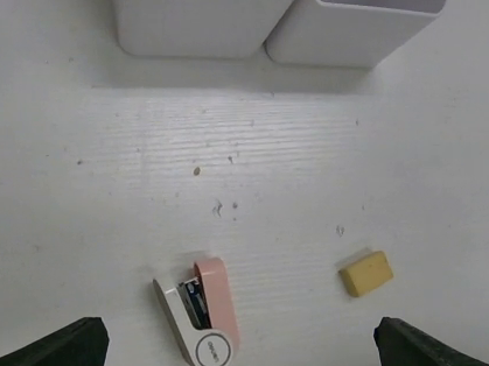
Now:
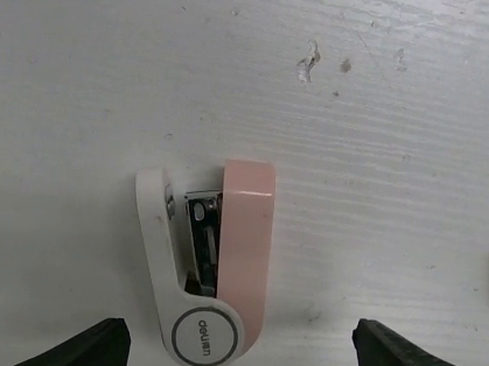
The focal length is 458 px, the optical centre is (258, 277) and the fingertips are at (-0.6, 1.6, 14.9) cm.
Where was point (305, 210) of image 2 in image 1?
[239, 278]
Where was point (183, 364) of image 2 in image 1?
out of view
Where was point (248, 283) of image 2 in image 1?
[226, 318]
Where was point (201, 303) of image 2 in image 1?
[206, 332]
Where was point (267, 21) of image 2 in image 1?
[193, 195]
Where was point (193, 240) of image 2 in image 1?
[191, 303]
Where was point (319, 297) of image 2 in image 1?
[261, 321]
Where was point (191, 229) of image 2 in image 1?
[189, 297]
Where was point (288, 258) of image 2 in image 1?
[239, 306]
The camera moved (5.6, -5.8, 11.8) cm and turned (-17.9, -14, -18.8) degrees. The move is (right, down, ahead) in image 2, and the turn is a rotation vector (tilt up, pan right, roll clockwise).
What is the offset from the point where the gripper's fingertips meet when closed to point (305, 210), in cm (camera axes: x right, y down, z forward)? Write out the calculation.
Same point in image 1: (239, 278)
Lens distortion: small
Corrected for the turn = (239, 278) rotated by (17.9, 14, 18.8) degrees = (379, 143)
Shift in x = 379 - 305 = 74 px
Pixels from centre = 379 - 258 = 121 px
Depth = (focal length * move right - pixels from centre * move ahead) / shift = (458 * 5.6 - 121 * 11.8) / 74 = (2564.8 - 1427.8) / 74 = 1137 / 74 = 15.4 cm
Right of the camera = (x - centre x) * depth / focal length = (305 - 258) * 15.4 / 458 = 1.6 cm
Down from the camera = (y - centre y) * depth / focal length = (210 - 277) * 15.4 / 458 = -2.3 cm
From the fingertips = (right, down, depth) - fingertips = (1.6, -2.3, 15.4) - (-0.6, 1.6, 14.9) = (2.2, -3.9, 0.5) cm
If I closed now, would that point be between the fingertips? no
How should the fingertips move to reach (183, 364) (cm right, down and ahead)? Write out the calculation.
Same point in image 1: out of view, so can't triangulate
Depth by eye: about 14.6 cm
Right of the camera = (x - centre x) * depth / focal length = (183 - 258) * 14.6 / 458 = -2.4 cm
Down from the camera = (y - centre y) * depth / focal length = (364 - 277) * 14.6 / 458 = 2.8 cm
From the fingertips = (right, down, depth) - fingertips = (-2.4, 2.8, 14.6) - (-0.6, 1.6, 14.9) = (-1.8, 1.2, -0.3) cm
If I closed now, would that point be between the fingertips? yes
